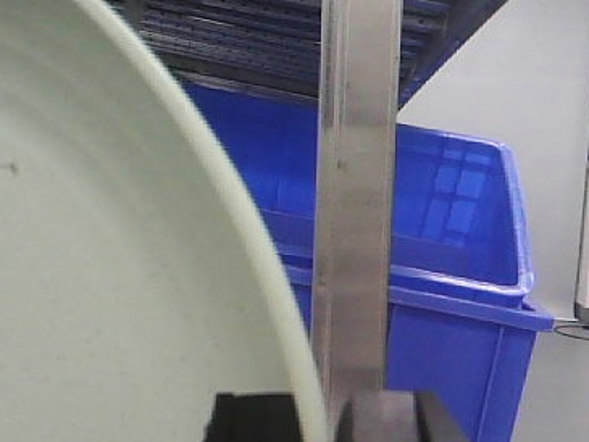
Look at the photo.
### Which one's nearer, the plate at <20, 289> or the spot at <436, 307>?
the plate at <20, 289>

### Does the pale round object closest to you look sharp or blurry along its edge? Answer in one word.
Blurry

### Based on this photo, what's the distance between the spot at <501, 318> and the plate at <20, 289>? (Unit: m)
approx. 0.636 m

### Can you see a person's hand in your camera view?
No, there's no hand in view.

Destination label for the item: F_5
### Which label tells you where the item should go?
The item should go to F_5.

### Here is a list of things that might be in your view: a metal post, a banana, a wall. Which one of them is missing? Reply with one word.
Banana

